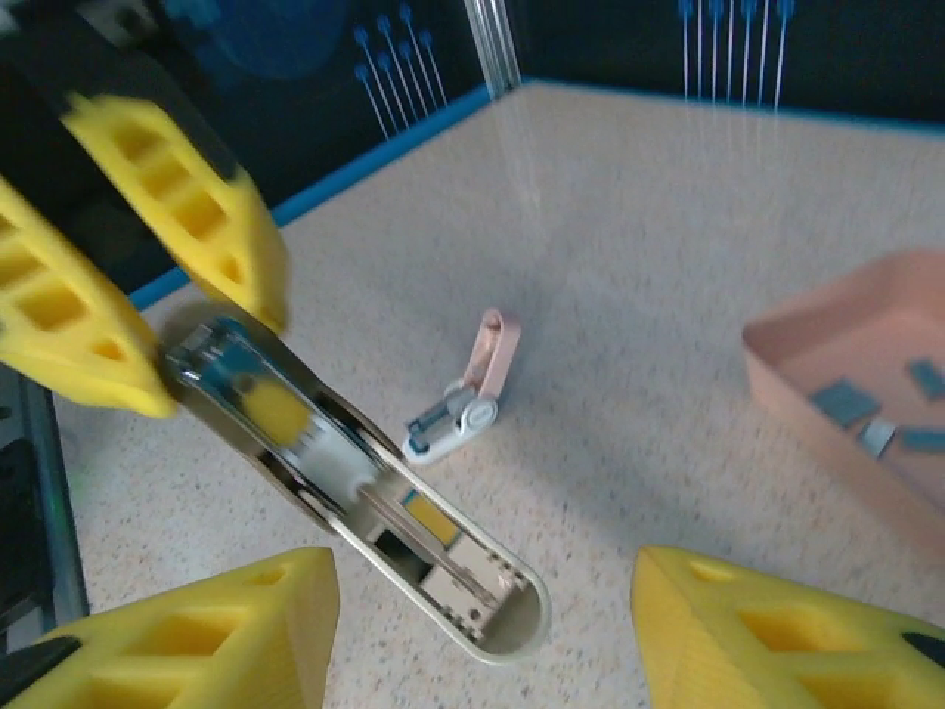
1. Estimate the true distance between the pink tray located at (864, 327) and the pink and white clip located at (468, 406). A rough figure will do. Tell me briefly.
Somewhere around 247 mm.
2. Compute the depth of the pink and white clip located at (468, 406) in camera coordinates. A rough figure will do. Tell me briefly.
Roughly 364 mm from the viewpoint.
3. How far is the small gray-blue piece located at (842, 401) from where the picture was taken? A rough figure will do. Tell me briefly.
Its depth is about 314 mm.
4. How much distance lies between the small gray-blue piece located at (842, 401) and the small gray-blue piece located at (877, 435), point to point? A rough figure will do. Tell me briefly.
I'd say 26 mm.
